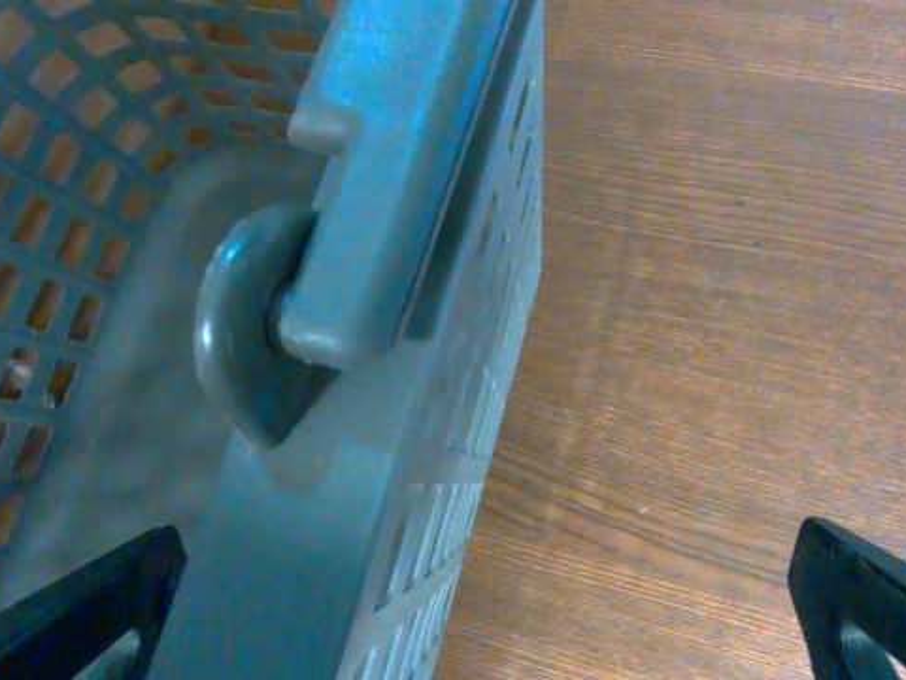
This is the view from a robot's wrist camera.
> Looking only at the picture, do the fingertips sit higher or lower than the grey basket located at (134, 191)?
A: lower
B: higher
A
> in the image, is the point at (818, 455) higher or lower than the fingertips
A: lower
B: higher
B
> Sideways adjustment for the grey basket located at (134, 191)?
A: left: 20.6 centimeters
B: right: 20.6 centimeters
A
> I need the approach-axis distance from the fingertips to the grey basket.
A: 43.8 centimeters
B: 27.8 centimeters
B
